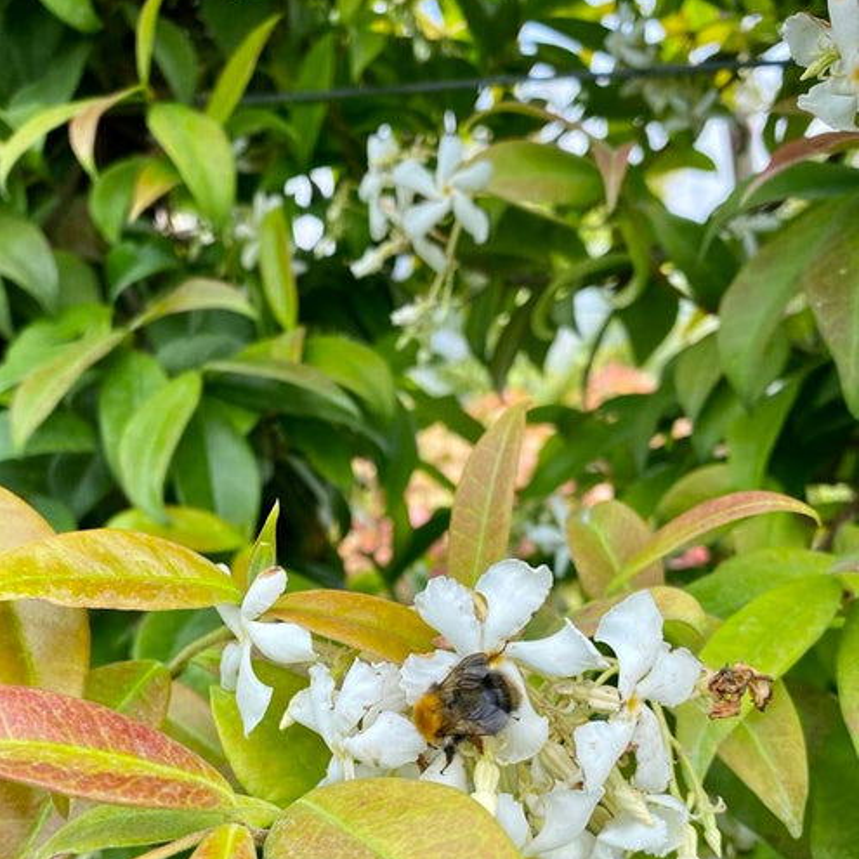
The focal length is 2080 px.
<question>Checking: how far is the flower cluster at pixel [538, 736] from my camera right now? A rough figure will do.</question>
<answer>The range from the camera to the flower cluster at pixel [538, 736] is 0.32 m.</answer>
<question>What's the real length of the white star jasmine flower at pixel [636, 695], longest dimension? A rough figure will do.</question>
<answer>Judging from the image, the white star jasmine flower at pixel [636, 695] is about 0.03 m long.</answer>
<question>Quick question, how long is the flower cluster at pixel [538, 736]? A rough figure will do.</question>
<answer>From one end to the other, the flower cluster at pixel [538, 736] is roughly 0.08 m.</answer>
